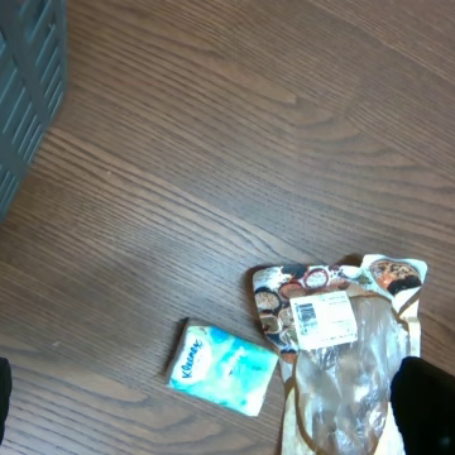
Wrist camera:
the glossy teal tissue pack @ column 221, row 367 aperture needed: 5.1 cm
